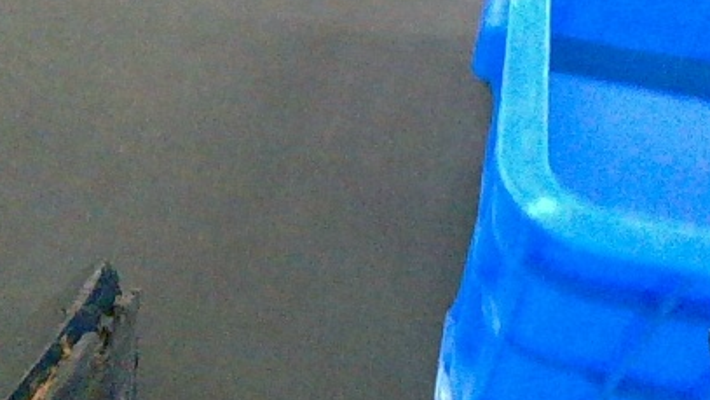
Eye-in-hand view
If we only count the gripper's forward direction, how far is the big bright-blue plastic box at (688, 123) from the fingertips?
12.3in
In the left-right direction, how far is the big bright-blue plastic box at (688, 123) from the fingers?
Right: 8.2in
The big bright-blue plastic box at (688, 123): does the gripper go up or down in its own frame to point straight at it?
Down
